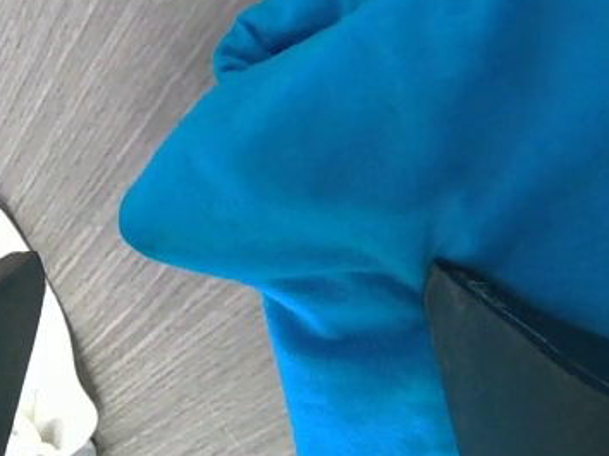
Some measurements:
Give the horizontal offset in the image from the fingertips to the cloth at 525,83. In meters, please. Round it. Right: 0.05 meters.
